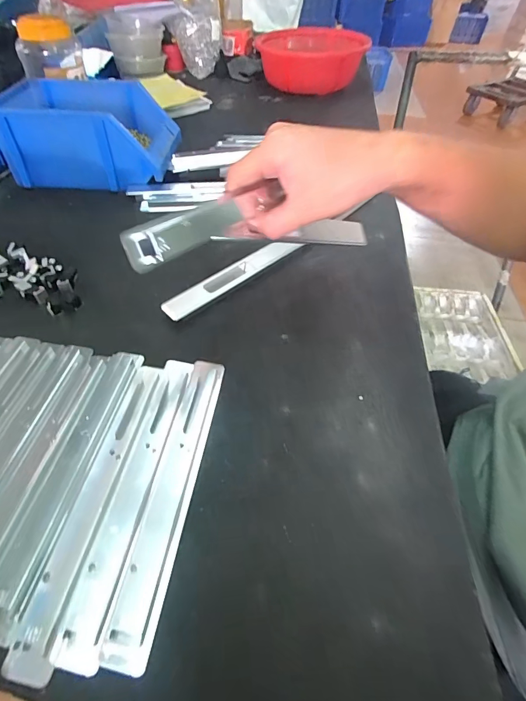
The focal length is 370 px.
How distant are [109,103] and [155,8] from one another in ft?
1.53

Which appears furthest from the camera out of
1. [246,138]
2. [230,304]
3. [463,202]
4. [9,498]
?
[246,138]

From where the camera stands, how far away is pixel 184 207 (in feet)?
1.67

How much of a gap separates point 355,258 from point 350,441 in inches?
9.38

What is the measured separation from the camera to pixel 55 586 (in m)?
0.23

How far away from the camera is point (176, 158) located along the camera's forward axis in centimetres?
53.3

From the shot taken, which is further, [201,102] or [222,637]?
[201,102]

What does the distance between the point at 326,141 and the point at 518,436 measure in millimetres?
305

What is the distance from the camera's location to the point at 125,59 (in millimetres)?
759

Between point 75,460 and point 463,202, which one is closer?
point 75,460

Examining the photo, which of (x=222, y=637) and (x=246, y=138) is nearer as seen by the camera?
(x=222, y=637)

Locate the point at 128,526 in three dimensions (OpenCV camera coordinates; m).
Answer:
(-0.090, 0.114, 0.251)

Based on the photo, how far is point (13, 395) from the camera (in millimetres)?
304

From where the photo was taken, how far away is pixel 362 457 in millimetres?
300

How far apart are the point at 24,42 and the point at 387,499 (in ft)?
2.68

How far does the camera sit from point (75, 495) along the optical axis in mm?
259

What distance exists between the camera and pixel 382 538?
27.2 cm

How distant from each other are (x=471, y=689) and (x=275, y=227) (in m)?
0.32

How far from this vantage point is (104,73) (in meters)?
0.70

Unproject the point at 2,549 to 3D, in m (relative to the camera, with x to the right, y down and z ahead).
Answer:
(-0.166, 0.125, 0.237)

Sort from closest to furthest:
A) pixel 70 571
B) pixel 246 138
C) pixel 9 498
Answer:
1. pixel 70 571
2. pixel 9 498
3. pixel 246 138

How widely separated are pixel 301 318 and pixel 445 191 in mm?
169

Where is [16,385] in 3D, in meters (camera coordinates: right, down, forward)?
(-0.213, 0.029, 0.310)
